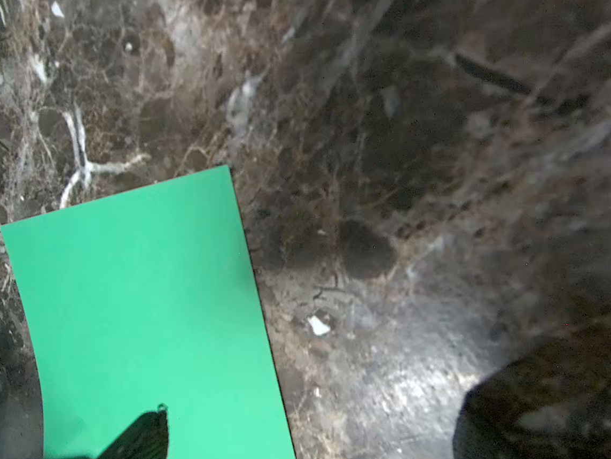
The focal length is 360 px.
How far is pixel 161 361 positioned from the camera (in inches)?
6.70

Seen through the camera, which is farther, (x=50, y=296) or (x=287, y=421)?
(x=50, y=296)

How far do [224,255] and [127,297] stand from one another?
72mm

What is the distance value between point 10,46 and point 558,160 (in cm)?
23.1

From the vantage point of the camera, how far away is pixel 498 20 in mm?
72

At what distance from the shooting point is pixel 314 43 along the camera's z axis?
0.309 feet

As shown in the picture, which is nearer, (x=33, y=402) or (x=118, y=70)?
(x=118, y=70)

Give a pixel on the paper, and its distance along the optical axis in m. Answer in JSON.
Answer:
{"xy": [143, 310], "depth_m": 0.168}

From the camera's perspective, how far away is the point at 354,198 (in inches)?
3.88

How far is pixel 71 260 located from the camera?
0.194m

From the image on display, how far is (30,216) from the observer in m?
0.209

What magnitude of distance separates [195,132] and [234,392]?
0.096 m

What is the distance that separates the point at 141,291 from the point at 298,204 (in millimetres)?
98

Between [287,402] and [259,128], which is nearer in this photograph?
[259,128]

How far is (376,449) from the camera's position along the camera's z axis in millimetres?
117

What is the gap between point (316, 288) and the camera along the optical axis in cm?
11.3

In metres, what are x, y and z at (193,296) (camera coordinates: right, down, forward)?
(-0.045, 0.025, 0.146)

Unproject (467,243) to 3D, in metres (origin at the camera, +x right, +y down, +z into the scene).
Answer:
(0.039, 0.003, 0.086)
